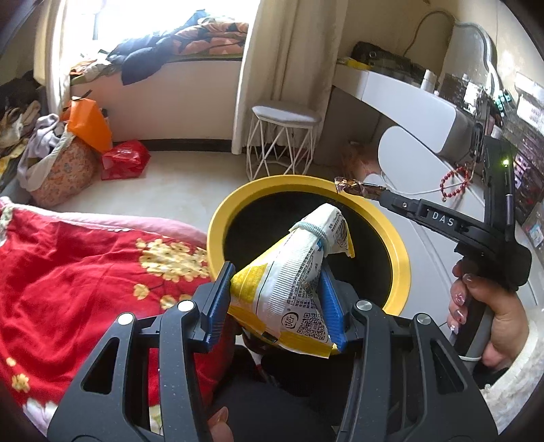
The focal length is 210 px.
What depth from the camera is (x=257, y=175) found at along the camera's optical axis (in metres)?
1.193

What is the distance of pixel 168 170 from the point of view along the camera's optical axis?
3.842 ft

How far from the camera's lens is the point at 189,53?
868mm

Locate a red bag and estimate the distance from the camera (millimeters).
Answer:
[125, 157], 1033 millimeters

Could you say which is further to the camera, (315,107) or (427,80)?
(315,107)

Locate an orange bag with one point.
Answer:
(88, 125)

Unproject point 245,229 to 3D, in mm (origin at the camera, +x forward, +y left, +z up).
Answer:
(299, 38, -18)

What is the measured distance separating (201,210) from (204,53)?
91.8cm

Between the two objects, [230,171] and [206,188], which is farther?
[230,171]

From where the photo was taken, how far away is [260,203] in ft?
1.039

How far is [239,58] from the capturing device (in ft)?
3.095

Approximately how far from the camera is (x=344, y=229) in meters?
0.134

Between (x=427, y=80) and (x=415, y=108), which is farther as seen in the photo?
(x=427, y=80)

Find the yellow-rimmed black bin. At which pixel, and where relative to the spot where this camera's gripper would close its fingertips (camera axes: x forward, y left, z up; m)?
(217, 217), offset (0.121, 0.066, 0.034)

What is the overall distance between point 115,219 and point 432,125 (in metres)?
0.705

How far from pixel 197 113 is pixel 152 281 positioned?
4.164 ft

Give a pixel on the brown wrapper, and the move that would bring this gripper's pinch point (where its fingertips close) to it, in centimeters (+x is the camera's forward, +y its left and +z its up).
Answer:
(353, 187), offset (8.4, -8.9, 6.7)

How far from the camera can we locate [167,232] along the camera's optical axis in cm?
25.8

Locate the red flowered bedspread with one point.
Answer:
[68,289]

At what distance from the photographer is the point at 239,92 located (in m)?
0.901

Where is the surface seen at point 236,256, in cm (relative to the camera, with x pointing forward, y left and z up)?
(26.2, 4.6, -5.0)

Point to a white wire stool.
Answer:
(285, 115)

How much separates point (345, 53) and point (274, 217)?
1.201 m
